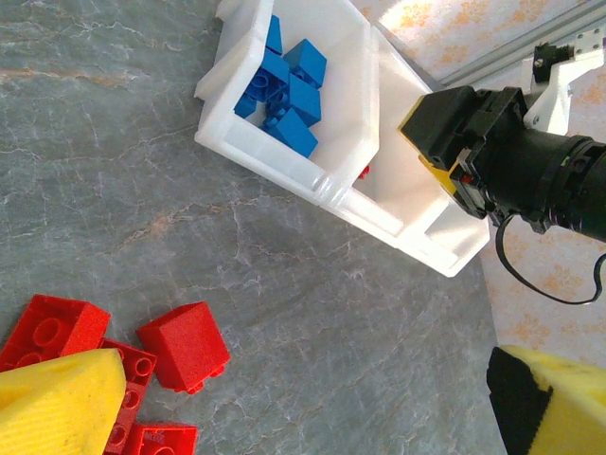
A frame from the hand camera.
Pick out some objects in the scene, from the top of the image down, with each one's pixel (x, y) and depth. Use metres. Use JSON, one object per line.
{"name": "blue toy brick", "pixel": [274, 44], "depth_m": 0.317}
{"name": "blue toy brick", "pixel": [305, 61], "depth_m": 0.344}
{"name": "blue toy brick", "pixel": [273, 76], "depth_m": 0.281}
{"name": "blue toy brick", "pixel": [299, 96], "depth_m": 0.323}
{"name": "blue toy brick", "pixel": [246, 105], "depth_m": 0.294}
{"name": "blue toy brick", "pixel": [291, 130], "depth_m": 0.305}
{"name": "white plastic bin", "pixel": [362, 171], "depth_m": 0.312}
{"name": "red toy brick", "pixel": [50, 327], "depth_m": 0.170}
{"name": "red toy brick", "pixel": [189, 348], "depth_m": 0.203}
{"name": "red toy brick", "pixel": [139, 366], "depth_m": 0.196}

